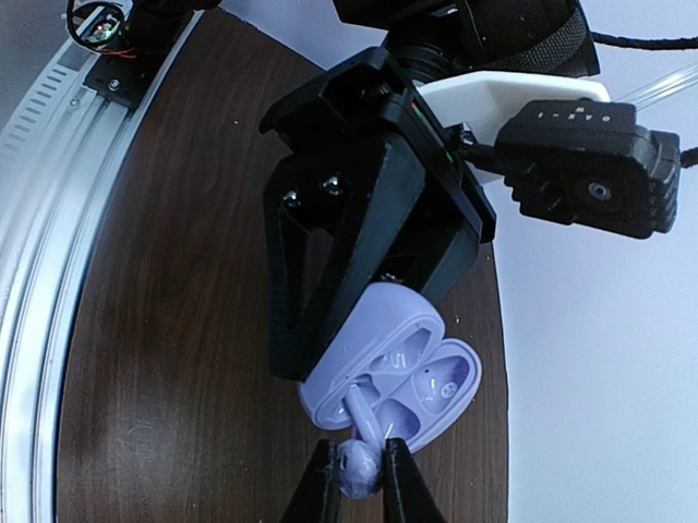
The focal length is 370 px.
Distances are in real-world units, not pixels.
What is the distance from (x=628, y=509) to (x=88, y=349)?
79.3cm

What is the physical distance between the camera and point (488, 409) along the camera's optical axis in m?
0.589

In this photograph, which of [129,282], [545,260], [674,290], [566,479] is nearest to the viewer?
[129,282]

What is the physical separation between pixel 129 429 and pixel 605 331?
72.4 cm

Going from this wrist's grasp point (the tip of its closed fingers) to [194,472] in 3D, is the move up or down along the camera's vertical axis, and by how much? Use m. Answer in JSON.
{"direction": "down", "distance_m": 0.128}

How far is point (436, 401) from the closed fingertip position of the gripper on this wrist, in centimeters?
2.8

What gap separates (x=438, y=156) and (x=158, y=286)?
0.270 meters

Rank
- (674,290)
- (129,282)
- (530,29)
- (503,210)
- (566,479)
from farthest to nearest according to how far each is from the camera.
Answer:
(503,210) > (566,479) > (674,290) > (129,282) > (530,29)

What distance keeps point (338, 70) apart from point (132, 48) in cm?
35.0

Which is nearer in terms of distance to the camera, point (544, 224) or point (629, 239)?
point (629, 239)

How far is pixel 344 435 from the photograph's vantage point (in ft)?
1.229

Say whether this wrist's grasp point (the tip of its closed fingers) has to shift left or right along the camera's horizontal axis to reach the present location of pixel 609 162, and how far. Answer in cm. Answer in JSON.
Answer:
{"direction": "right", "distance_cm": 6.1}

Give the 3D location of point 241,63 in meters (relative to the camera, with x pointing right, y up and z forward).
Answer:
(-0.152, 0.263, 0.434)

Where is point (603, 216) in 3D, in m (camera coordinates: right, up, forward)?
(0.073, 0.013, 0.091)

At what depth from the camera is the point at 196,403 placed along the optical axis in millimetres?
285

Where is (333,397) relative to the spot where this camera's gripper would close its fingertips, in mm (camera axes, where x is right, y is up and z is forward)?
(-7, 18, 3)

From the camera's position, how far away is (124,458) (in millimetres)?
226

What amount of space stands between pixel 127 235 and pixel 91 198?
0.049m

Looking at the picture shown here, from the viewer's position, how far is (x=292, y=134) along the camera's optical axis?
0.133m

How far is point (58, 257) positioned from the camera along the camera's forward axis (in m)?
0.235

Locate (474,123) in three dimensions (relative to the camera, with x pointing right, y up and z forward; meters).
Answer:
(0.044, 0.049, 0.123)

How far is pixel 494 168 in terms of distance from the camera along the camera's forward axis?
4.62 inches

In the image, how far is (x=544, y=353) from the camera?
2.119 ft

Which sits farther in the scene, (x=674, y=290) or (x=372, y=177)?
(x=674, y=290)

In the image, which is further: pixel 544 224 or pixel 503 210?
pixel 503 210

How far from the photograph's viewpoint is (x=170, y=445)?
0.839 ft

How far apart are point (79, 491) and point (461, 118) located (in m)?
0.346
